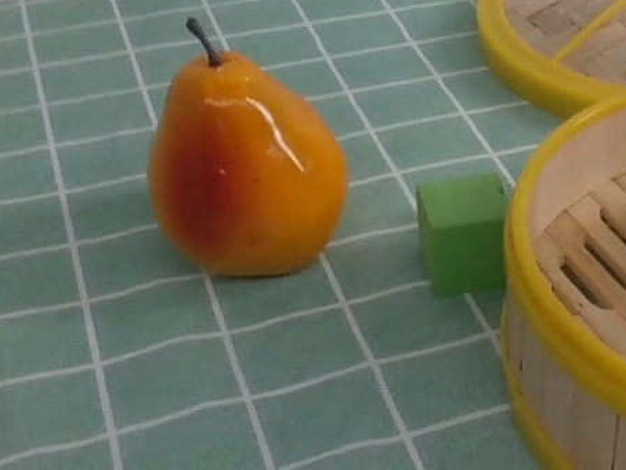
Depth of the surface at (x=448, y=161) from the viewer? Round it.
The depth of the surface at (x=448, y=161) is 58 cm.

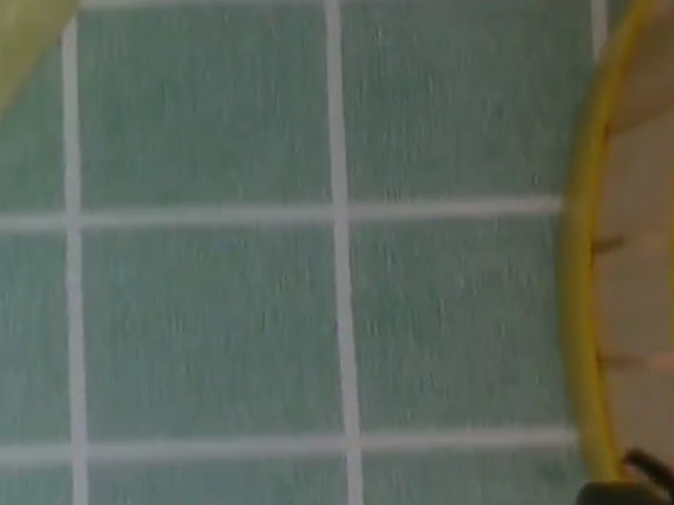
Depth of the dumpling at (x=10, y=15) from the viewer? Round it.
The depth of the dumpling at (x=10, y=15) is 26 cm.

